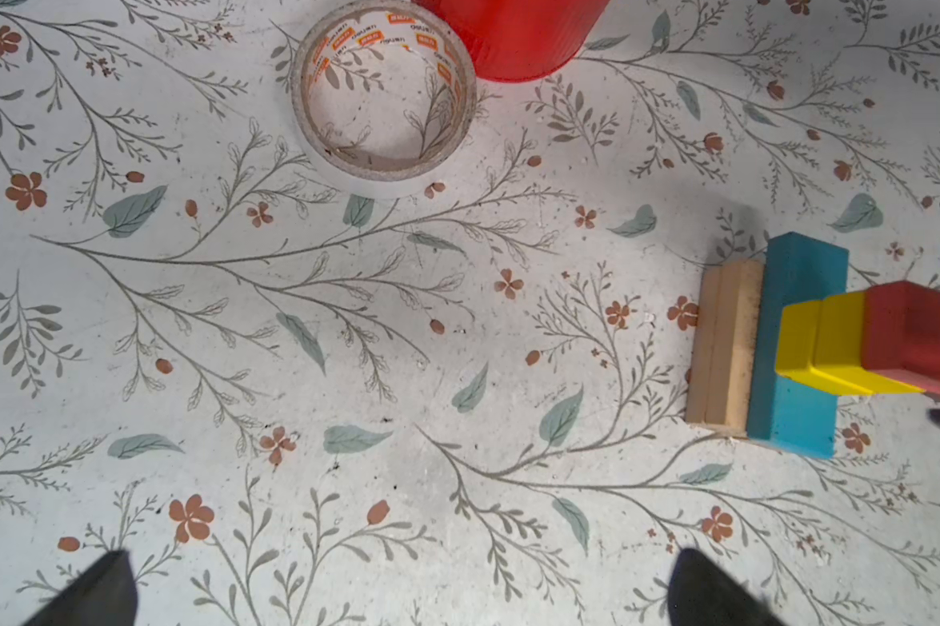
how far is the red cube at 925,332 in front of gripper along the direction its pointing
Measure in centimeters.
9.2 centimeters
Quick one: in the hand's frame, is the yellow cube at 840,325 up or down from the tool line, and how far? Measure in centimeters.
down: 2.2 centimeters
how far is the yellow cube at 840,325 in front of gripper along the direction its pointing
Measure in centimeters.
11.4 centimeters
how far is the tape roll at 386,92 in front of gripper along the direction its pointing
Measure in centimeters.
23.6 centimeters
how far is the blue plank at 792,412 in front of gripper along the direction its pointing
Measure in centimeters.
11.7 centimeters
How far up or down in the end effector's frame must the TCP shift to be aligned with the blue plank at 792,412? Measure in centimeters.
down: 6.4 centimeters
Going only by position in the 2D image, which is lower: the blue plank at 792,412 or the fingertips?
the fingertips
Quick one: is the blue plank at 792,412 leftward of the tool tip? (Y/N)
N
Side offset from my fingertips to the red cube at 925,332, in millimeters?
right: 181 millimeters
